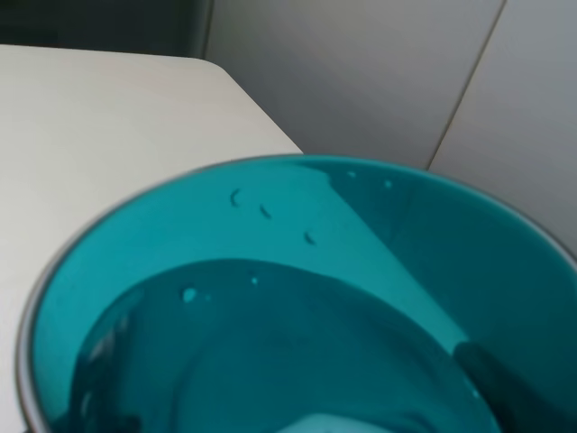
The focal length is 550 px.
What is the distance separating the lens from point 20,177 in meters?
0.348

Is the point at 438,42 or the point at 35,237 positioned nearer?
the point at 35,237

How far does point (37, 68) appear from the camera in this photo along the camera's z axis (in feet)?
1.508

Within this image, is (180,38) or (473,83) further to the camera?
(180,38)

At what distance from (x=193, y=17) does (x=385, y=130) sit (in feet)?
0.952

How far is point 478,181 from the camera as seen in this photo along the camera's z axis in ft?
1.515

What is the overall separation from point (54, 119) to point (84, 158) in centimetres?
5.2

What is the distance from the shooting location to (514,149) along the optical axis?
432mm

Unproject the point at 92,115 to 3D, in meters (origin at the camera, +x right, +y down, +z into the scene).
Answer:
(-0.152, -0.078, 0.425)

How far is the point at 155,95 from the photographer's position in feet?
1.558

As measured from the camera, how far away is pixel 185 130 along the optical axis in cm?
44.1

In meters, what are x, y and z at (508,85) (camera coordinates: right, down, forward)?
(0.165, -0.100, 0.420)

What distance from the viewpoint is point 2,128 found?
0.384 metres

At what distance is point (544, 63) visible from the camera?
39.7cm

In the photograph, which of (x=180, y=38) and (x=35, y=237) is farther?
(x=180, y=38)

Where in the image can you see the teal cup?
(270, 316)

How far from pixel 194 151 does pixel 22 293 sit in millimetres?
178

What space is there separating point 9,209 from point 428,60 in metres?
0.337
